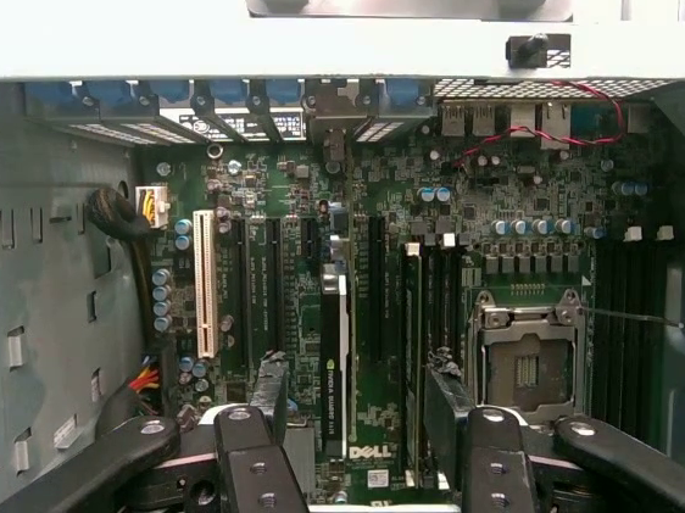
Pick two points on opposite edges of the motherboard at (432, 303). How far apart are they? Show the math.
Real size ≈ 27.0 cm
Endpoints: (166, 339), (598, 282)
Apparent size = √((598 - 166)² + (339 - 282)²) = 436 px
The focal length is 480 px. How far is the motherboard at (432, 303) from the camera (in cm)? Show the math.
Depth = focal length × real size / apparent size = 480 × 27.0 / 436 = 29.7 cm
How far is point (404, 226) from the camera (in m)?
0.293
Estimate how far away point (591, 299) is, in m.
0.302
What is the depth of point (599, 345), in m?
0.304
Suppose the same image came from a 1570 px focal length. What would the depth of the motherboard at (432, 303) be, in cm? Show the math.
Depth = focal length × real size / apparent size = 1570 × 27.0 / 436 = 97.2 cm
